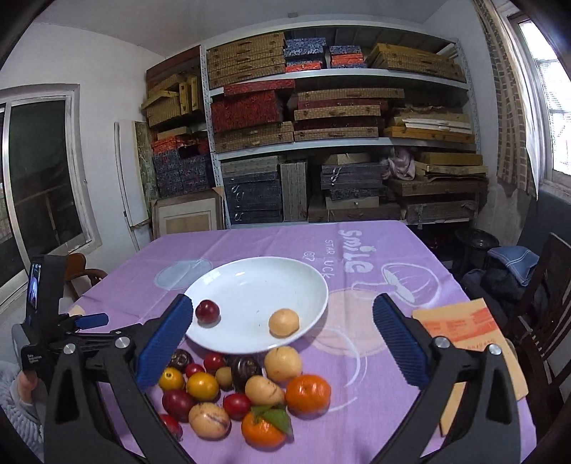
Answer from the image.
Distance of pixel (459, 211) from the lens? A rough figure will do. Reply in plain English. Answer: 1.1 m, roughly.
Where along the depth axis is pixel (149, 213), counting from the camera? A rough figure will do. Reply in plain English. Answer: That's 1.5 m.
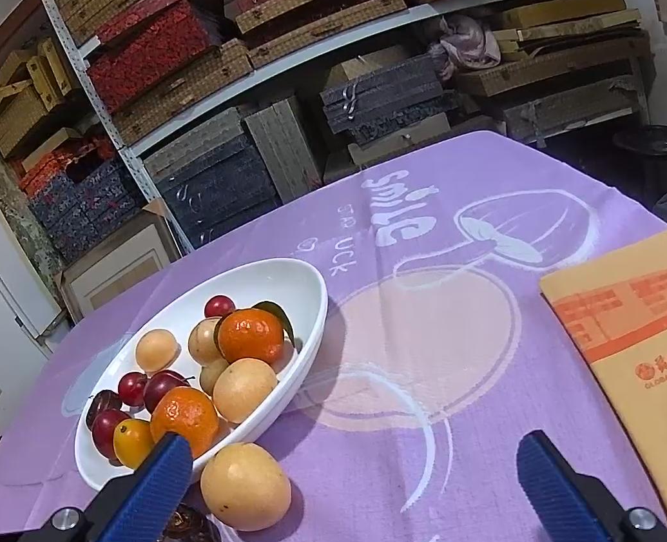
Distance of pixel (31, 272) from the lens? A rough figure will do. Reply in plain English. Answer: 1.4 m, roughly.
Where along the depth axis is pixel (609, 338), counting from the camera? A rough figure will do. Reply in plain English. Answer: That's 0.2 m.
